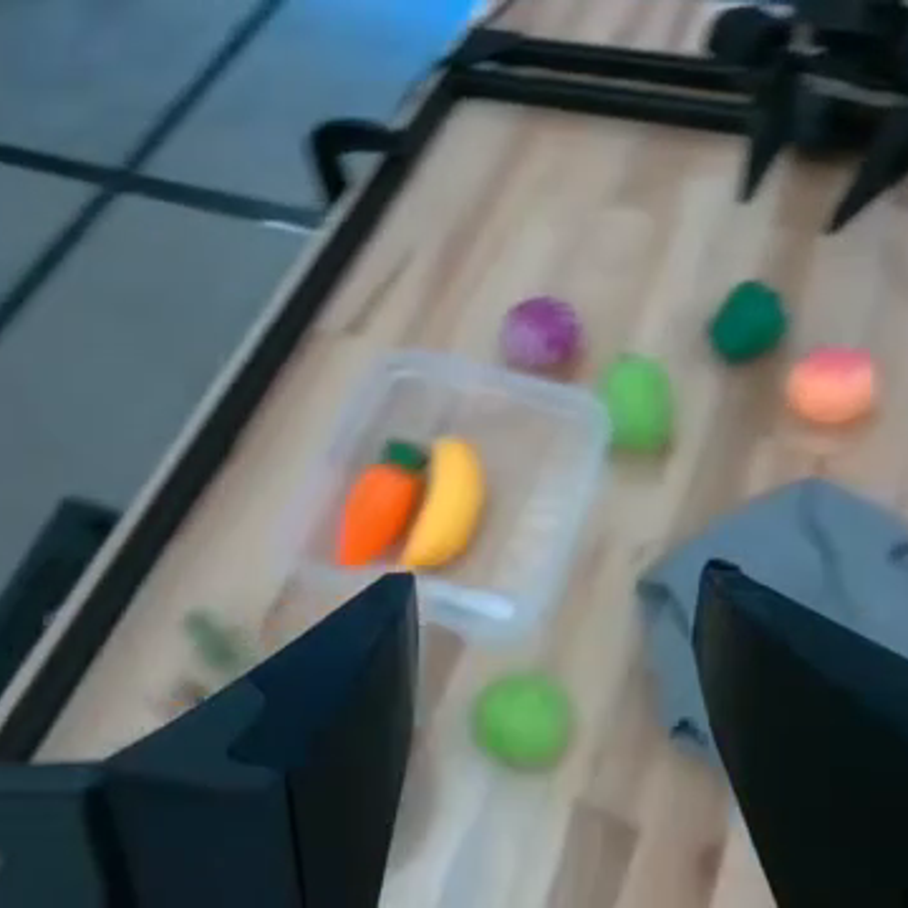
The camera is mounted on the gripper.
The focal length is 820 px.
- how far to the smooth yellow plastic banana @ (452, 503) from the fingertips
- 410 mm.
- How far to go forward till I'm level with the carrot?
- 387 mm.
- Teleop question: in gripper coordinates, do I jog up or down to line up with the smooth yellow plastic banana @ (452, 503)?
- Down.
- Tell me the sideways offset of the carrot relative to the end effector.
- Left 69 mm.
